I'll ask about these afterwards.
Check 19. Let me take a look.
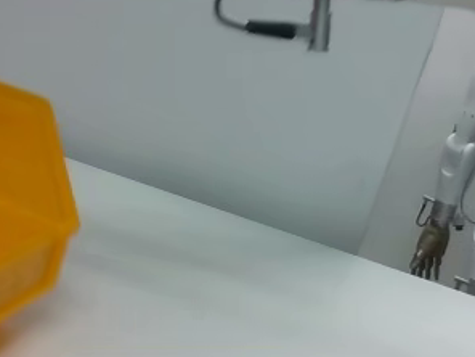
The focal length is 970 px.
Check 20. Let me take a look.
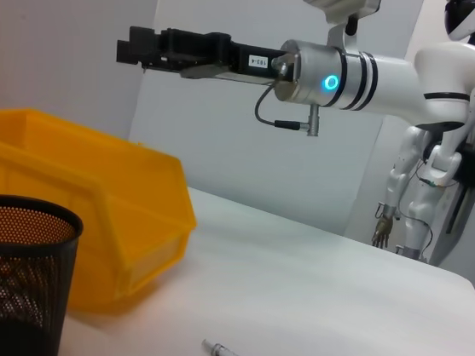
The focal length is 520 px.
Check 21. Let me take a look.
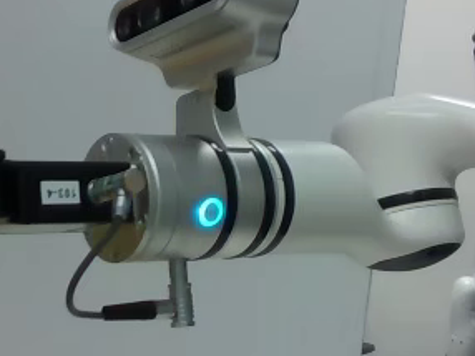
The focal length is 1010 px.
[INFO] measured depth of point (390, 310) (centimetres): 259.4
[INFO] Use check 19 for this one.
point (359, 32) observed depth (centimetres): 83.1
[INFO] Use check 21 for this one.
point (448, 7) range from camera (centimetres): 261.0
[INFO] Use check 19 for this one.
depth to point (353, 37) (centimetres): 83.3
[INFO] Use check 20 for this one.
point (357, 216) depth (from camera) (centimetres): 262.4
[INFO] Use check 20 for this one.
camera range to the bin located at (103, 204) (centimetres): 39.9
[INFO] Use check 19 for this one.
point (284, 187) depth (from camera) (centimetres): 86.9
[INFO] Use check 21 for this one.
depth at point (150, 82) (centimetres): 88.1
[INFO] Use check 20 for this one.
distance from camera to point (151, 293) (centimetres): 50.0
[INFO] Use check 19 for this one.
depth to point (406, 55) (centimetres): 83.0
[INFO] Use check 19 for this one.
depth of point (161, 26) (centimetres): 85.8
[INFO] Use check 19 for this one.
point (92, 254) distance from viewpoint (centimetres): 66.0
